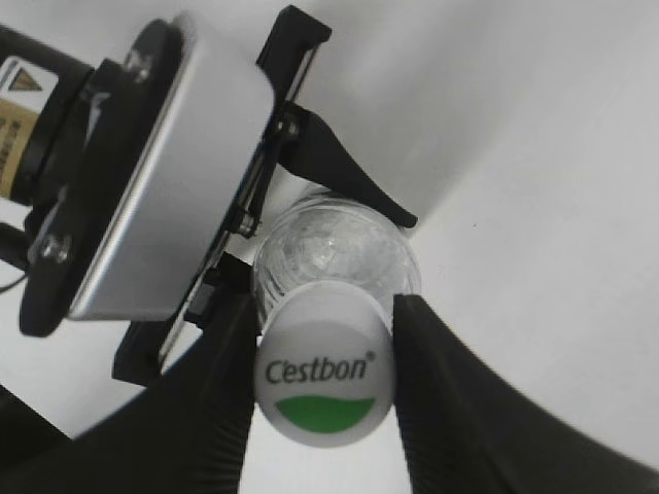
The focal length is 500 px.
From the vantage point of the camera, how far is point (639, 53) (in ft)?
0.838

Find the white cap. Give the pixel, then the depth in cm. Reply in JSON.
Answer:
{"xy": [324, 360], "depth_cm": 10.3}

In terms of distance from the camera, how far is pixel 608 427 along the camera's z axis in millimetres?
295

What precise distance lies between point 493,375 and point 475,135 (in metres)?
0.204

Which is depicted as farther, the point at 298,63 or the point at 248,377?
the point at 298,63

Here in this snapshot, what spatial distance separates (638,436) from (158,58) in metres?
0.326

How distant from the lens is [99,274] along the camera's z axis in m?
0.110

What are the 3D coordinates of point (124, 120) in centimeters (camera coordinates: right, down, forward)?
(-4.4, -2.3, 10.8)

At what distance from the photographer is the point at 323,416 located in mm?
105

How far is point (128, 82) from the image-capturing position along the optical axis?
0.365 ft

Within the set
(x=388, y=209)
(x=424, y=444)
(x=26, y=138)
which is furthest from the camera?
(x=388, y=209)

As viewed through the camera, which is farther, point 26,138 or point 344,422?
point 26,138

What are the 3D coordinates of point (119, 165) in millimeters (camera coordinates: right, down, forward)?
(-45, -13, 108)

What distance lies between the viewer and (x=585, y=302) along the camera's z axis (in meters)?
0.281

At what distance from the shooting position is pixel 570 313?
0.929ft

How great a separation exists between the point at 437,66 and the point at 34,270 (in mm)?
211

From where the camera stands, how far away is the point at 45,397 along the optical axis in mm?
304

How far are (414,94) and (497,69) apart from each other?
0.043 meters
